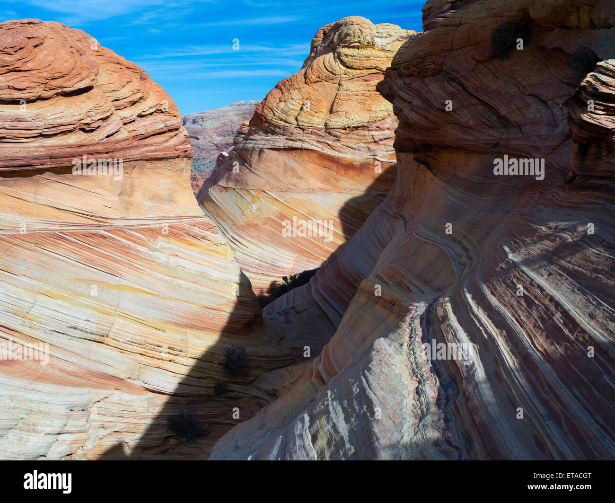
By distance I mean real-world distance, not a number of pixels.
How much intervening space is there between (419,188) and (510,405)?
7.28 meters

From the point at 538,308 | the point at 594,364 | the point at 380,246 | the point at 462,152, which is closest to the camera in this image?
the point at 594,364

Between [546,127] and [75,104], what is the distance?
299 inches

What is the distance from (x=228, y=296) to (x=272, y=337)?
62.6 inches

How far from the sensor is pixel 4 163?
25.0 feet

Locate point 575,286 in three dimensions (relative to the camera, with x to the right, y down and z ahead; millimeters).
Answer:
(2335, 309, 4160)

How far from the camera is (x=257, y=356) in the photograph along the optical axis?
32.3ft

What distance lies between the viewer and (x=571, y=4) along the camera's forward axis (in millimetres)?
7160

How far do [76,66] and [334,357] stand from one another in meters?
6.66

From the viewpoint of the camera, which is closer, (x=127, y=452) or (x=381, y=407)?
(x=381, y=407)

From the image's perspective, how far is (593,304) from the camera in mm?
3887

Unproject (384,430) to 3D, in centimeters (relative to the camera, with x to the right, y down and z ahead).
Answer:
(67, 155, 414)

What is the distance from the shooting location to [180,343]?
899 cm

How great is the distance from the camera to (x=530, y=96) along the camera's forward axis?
7527 mm

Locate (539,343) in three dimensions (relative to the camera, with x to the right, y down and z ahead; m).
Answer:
(1.95, 0.77, 4.02)

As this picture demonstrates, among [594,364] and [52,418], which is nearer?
[594,364]

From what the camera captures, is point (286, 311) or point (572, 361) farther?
point (286, 311)

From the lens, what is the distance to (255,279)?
16672 millimetres

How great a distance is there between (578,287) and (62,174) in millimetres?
7916

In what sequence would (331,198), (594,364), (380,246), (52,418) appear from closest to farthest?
(594,364) → (52,418) → (380,246) → (331,198)

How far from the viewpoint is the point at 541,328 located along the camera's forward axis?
411 centimetres

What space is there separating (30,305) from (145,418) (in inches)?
106

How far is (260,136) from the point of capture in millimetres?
19000
